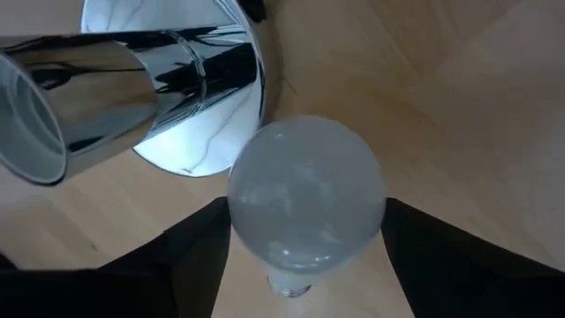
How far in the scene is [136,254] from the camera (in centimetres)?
6.4

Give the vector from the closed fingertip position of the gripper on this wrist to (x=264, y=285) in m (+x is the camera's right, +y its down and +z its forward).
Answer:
(-0.023, 0.057, 0.065)

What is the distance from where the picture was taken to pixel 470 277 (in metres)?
0.07

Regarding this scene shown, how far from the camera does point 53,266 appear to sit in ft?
0.84

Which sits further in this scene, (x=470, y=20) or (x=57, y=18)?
(x=57, y=18)

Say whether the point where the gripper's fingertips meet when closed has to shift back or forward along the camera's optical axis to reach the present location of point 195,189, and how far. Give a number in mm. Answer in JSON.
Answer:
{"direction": "forward", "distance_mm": 49}

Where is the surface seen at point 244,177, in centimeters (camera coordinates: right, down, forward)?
(-1.3, 0.5, 9.3)

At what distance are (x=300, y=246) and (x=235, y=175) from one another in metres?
0.03

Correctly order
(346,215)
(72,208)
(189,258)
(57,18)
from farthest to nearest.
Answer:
(72,208) > (57,18) > (346,215) > (189,258)

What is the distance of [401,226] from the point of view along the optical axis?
0.309 feet

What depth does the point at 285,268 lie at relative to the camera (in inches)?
3.55

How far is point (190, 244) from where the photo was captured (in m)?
0.07

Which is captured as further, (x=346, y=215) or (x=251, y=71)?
(x=251, y=71)

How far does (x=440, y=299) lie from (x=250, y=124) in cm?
9.0

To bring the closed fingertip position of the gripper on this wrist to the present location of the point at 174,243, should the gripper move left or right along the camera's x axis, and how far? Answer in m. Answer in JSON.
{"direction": "left", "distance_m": 0.037}

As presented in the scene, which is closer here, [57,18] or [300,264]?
[300,264]

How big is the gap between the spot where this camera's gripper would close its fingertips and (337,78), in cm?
5.2

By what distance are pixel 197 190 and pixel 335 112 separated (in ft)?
0.29

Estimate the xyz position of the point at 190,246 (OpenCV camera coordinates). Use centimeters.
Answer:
(-2.2, 2.0, 6.7)

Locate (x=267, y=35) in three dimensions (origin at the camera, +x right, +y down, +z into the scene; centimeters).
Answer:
(-0.6, -4.8, 10.9)

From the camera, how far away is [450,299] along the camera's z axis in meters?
0.07

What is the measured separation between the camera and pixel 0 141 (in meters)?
0.07

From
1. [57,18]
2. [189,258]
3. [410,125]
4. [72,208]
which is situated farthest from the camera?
[72,208]

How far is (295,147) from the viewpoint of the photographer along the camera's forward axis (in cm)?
8.9

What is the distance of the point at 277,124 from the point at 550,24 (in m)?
0.09

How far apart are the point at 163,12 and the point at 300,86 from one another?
0.208 ft

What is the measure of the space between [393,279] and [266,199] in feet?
0.31
